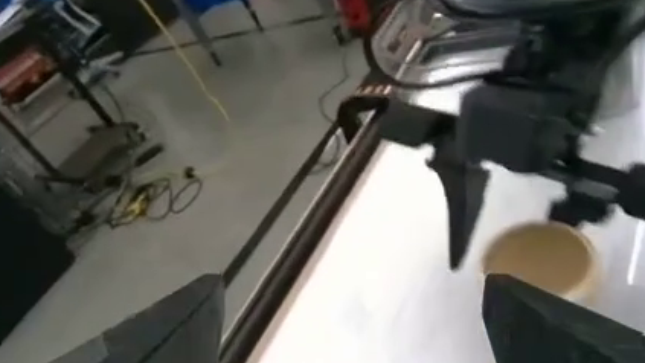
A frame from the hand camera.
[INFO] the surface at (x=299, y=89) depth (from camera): 112.2 in
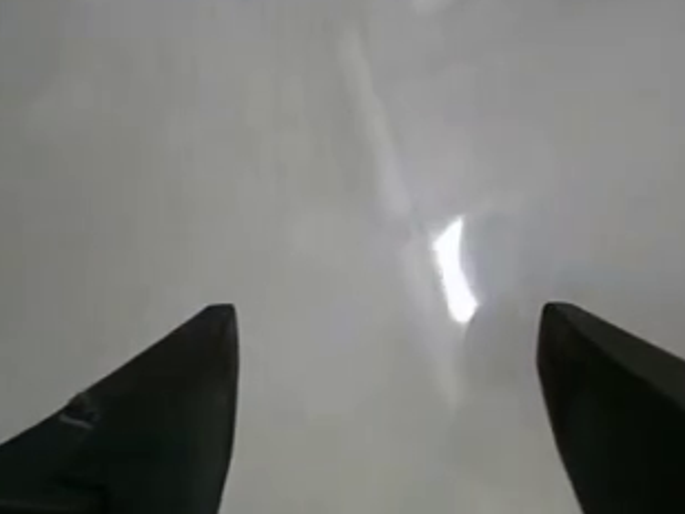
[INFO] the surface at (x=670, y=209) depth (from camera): 10.3 in
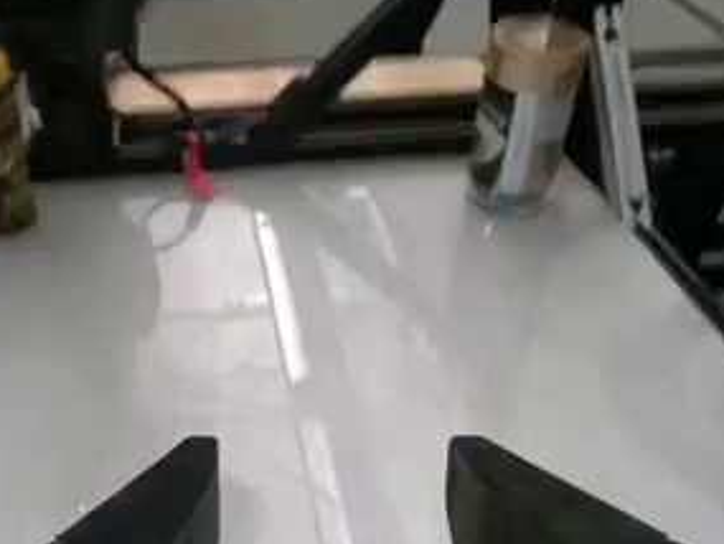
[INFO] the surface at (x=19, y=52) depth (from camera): 19.8 in
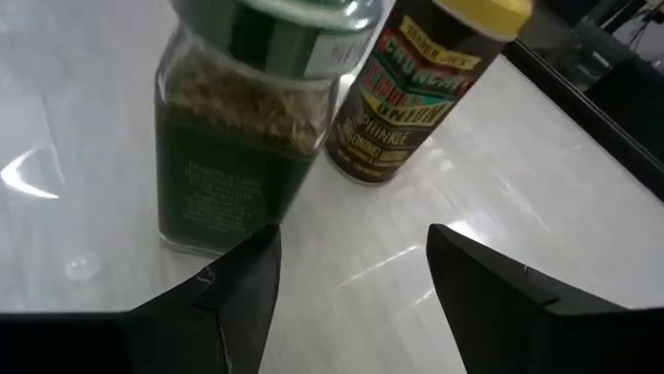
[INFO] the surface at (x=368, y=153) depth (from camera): 6.8 in
